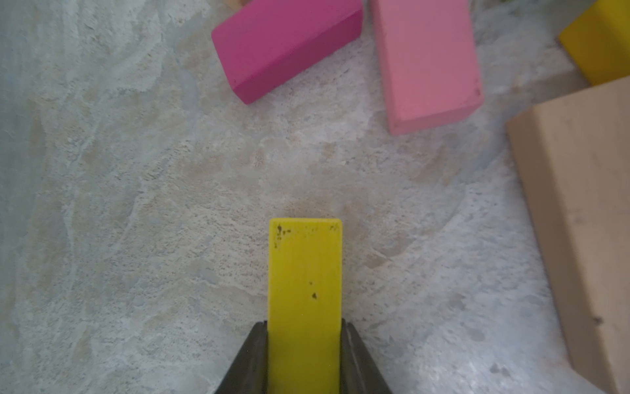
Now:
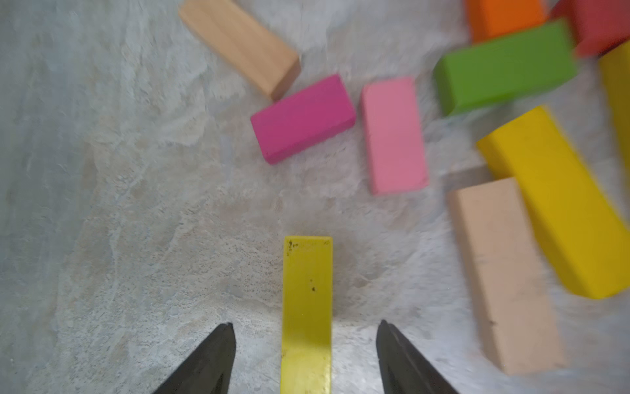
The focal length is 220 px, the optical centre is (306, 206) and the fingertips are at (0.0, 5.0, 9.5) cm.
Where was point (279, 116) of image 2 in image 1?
[249, 24]
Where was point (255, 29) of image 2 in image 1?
out of view
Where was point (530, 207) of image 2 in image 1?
out of view
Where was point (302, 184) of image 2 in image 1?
[290, 128]
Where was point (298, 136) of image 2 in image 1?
[278, 49]
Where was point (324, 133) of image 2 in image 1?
[314, 42]
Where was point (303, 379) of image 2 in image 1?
out of view
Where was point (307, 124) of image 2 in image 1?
[290, 30]
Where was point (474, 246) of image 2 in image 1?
[564, 196]
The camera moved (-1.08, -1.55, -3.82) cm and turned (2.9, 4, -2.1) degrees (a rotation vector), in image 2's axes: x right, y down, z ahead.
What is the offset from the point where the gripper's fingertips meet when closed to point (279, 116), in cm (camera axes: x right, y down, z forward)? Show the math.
Match in image 1: (249, 24)
Lens distortion: small
Corrected for the turn = (249, 24) rotated by (-2.9, -4, 2.1) degrees = (241, 37)
Shift in y = 37 − 116 = -79 px
Pixels from centre = 37 − 206 = -169 px
Depth = (focal length × move down − pixels from centre × move ahead) ÷ shift = (220 × (-1.55) − (-169) × (-3.82)) ÷ (-79) = (-341 − 645.58) ÷ (-79) = -986.58 ÷ (-79) = 12.5 cm
Right of the camera ≈ -1.5 cm
Down from the camera ≈ -4.8 cm
From the fingertips = (right, down, depth) − fingertips = (-1.5, -4.8, 12.5) − (0.0, 5.0, 9.5) = (-1.5, -9.8, 3.0) cm
If I closed now, would that point be between the fingertips? no
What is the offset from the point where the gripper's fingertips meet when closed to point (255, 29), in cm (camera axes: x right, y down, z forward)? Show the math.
Match in image 1: out of view, so can't triangulate
Estimated depth ≈ 13.7 cm
Right of the camera ≈ -3.2 cm
Down from the camera ≈ -10.3 cm
From the fingertips = (right, down, depth) − fingertips = (-3.2, -10.3, 13.7) − (0.0, 5.0, 9.5) = (-3.2, -15.3, 4.2) cm
If I closed now, would that point be between the fingertips? no
